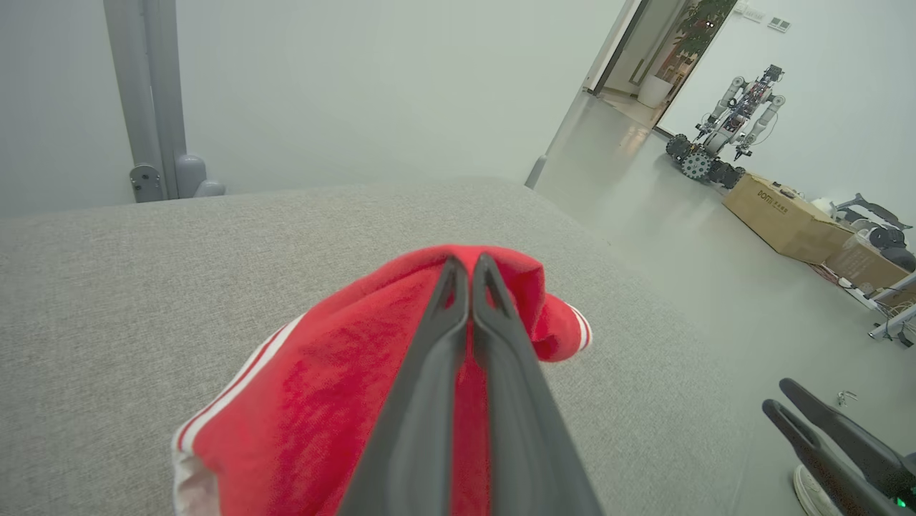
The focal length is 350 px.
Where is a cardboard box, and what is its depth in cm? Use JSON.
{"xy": [796, 228], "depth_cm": 183.3}
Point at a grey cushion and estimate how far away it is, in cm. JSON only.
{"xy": [151, 287], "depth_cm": 21.7}
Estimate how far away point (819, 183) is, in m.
2.376
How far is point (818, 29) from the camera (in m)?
2.291
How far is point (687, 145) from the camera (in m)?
2.599
